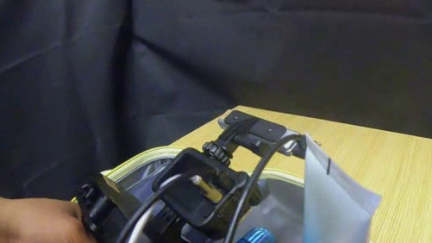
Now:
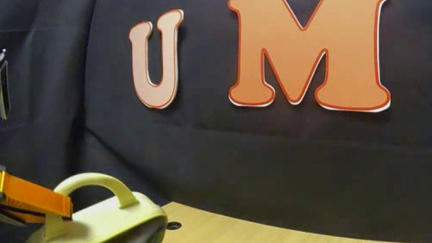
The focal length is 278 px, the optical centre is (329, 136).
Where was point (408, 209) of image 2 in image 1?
out of view
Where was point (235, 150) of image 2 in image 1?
[339, 36]
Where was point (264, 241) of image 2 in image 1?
[359, 146]
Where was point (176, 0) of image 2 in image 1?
out of view
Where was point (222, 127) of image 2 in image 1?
[322, 7]
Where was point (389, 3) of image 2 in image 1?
out of view
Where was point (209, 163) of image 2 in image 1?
[301, 53]
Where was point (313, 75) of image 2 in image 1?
out of view
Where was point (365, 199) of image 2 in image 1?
out of view
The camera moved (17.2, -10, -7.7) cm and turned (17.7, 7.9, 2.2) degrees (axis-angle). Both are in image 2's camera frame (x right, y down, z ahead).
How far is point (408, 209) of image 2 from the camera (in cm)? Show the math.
Same point in image 1: out of view, so can't triangulate
Depth: about 61.5 cm
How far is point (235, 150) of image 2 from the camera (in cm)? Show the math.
Same point in image 1: (339, 36)
Lens distortion: too large to triangulate
Depth: about 67.3 cm
